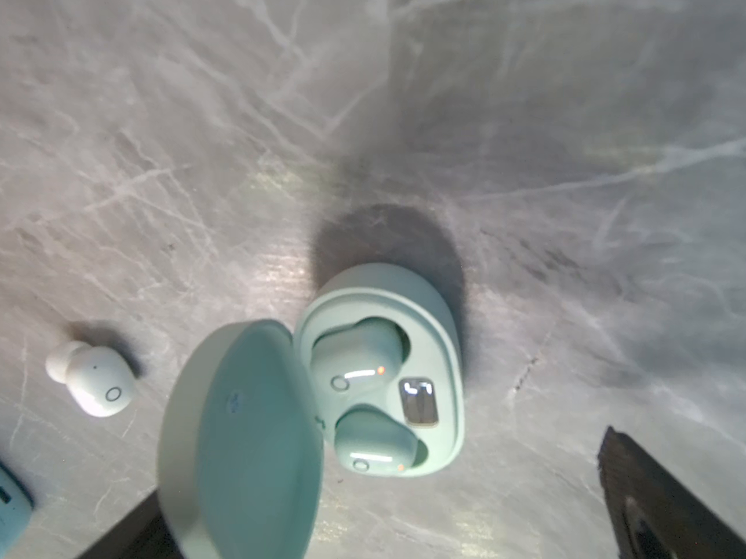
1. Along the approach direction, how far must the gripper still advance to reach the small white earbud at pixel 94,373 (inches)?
1.0 inches
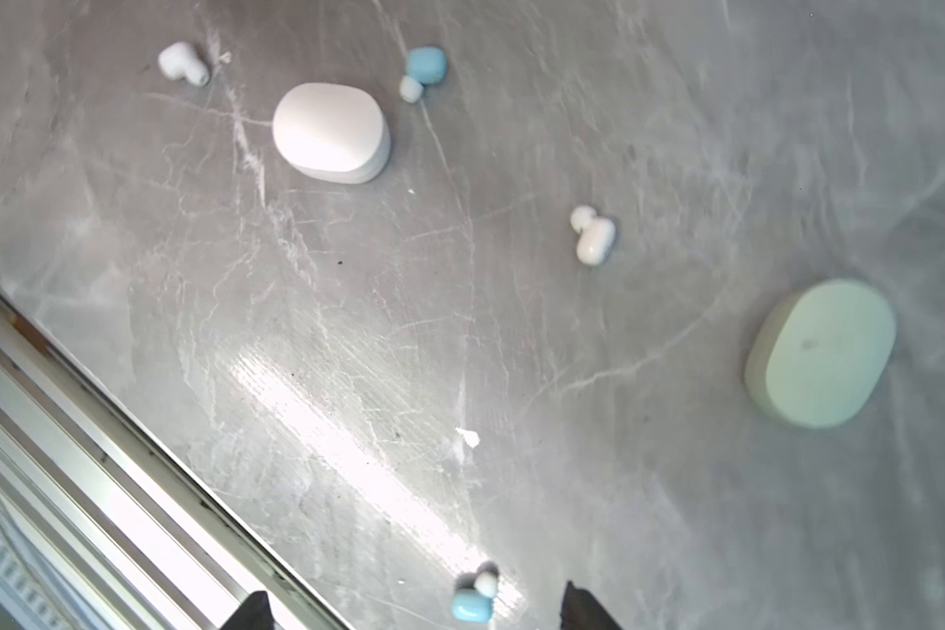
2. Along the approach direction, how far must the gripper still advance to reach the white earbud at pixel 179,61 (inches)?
9.2 inches
